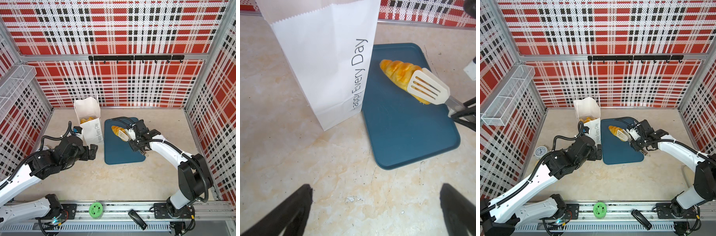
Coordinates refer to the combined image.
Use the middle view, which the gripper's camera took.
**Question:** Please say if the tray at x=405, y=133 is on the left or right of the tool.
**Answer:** The tray at x=405, y=133 is positioned to the gripper's right.

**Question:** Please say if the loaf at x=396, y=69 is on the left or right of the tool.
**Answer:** The loaf at x=396, y=69 is positioned to the gripper's right.

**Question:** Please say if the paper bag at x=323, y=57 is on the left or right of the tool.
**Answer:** The paper bag at x=323, y=57 is positioned to the gripper's left.

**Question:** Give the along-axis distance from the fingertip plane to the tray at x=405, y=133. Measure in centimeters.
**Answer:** The forward offset of the tray at x=405, y=133 from the gripper's fingertips along the tool axis is 25.6cm.

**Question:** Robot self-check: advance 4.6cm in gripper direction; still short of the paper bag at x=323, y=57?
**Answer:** Yes.

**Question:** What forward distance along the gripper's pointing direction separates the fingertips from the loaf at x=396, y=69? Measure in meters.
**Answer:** Moving straight along its axis, the tool tip reaches the level of the loaf at x=396, y=69 after 0.282m.

